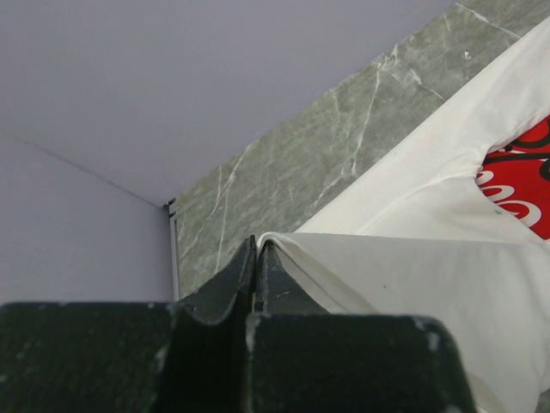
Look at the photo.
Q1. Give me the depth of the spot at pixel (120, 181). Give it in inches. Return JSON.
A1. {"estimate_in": 23.7}

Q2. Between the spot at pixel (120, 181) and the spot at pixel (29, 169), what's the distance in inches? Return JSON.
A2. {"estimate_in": 5.7}

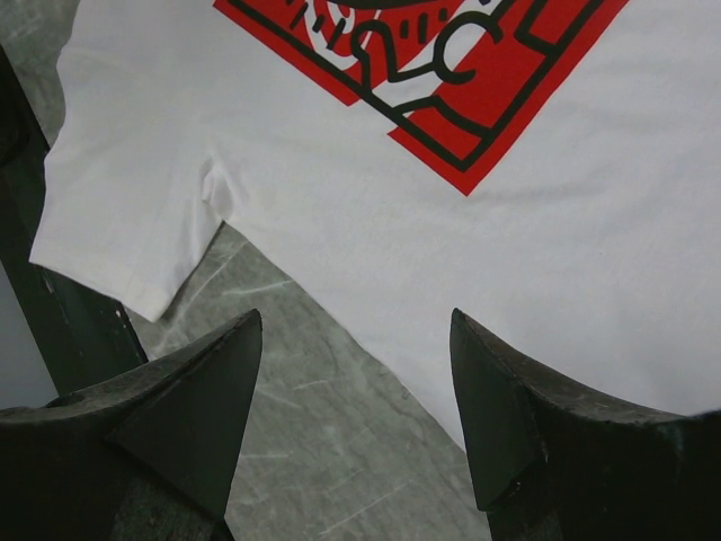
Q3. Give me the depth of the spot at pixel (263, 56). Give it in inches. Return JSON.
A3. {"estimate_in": 12.8}

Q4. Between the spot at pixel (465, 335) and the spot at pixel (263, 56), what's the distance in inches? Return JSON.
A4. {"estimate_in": 11.3}

